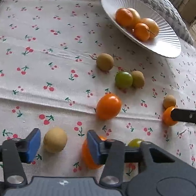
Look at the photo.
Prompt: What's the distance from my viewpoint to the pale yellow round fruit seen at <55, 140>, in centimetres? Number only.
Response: 15.6

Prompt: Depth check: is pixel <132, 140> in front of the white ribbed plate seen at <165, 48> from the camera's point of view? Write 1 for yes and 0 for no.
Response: 1

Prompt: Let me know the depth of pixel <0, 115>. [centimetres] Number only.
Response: 15.8

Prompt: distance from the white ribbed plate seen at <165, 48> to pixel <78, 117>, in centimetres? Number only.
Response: 25.3

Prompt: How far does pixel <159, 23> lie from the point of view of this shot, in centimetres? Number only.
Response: 37.6

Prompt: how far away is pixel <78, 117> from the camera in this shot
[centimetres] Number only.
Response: 20.0

